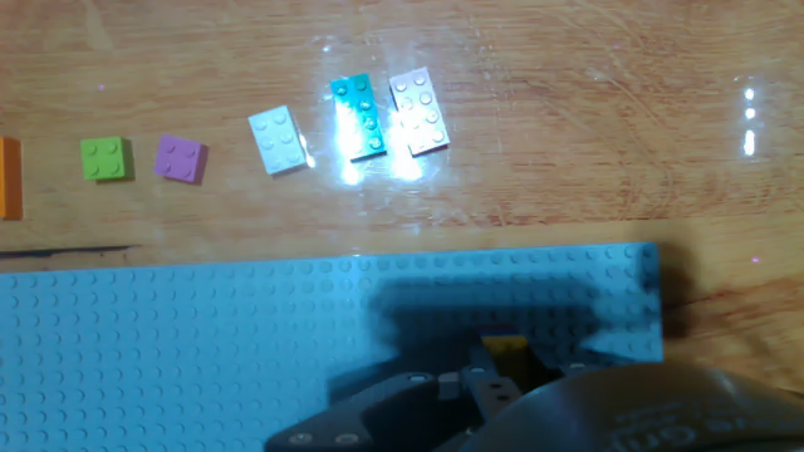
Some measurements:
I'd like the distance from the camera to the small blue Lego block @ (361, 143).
~23.1 centimeters.
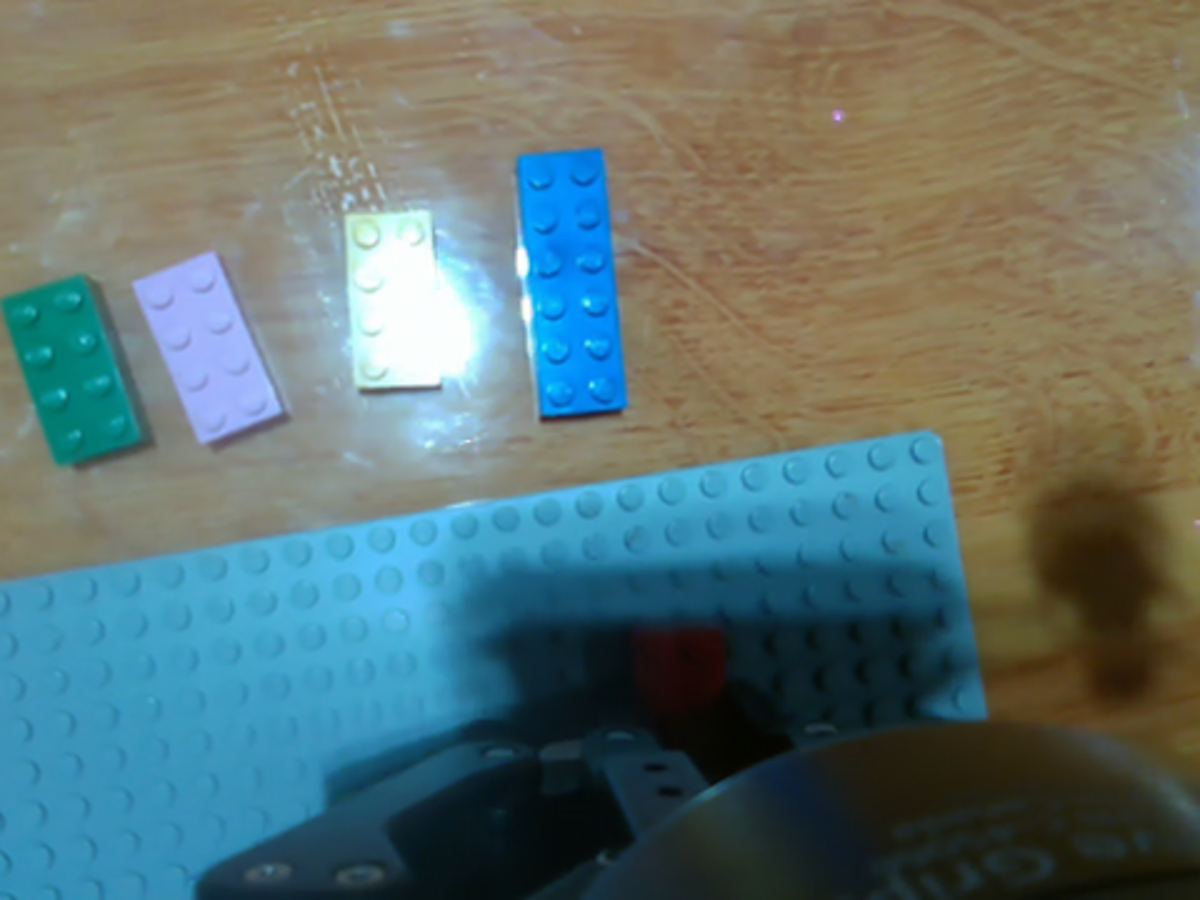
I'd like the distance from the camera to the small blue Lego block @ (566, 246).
~20.9 centimeters.
